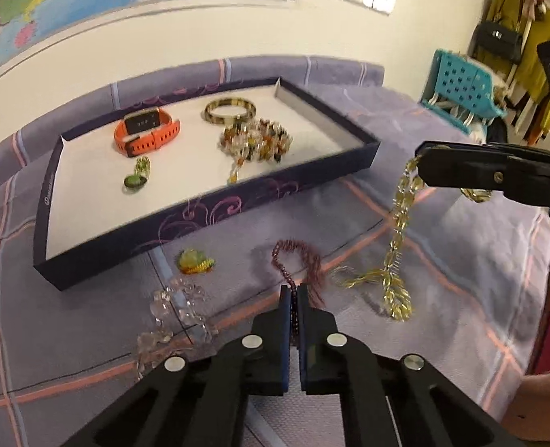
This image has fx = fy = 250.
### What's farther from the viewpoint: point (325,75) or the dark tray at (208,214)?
point (325,75)

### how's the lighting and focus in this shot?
bright and fairly soft, with a blurry background

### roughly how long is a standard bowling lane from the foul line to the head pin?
it's about 18 meters, or 60 feet.

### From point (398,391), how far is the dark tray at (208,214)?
145 millimeters

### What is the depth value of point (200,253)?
150 millimeters

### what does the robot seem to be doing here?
it seems to be picking up pieces of jewelry, probably to sort them into the box.

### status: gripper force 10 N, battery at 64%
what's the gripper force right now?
the gripper force is 10 N.

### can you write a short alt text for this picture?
a robot gripper works above a cloth-covered surface with beaded jewelry scattered around a shallow box.

